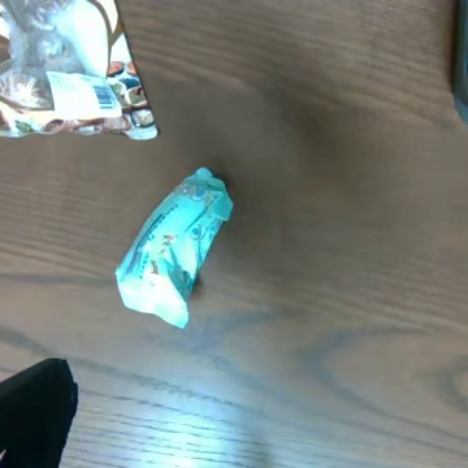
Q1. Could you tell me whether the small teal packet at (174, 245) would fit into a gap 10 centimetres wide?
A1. Yes.

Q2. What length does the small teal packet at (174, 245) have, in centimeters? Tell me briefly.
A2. Approximately 12.5 centimetres.

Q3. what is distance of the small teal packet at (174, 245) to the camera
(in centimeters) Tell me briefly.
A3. Somewhere near 29.6 centimetres.

